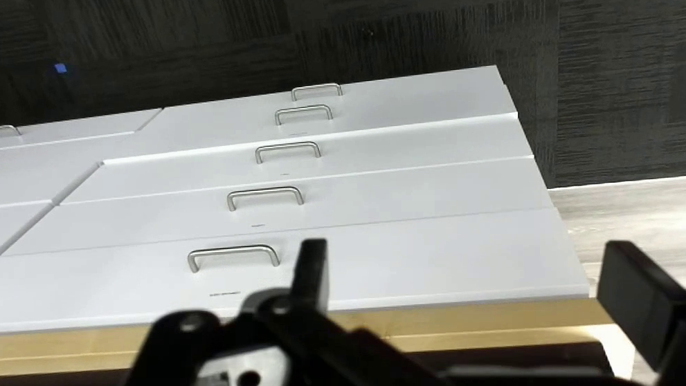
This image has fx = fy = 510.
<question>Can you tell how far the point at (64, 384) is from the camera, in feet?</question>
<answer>around 1.8 feet</answer>
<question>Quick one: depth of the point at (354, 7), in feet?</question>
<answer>around 3.9 feet</answer>
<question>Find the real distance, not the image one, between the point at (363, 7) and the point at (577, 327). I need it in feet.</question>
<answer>around 3.1 feet</answer>
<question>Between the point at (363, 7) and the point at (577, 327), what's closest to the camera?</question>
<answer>the point at (577, 327)</answer>
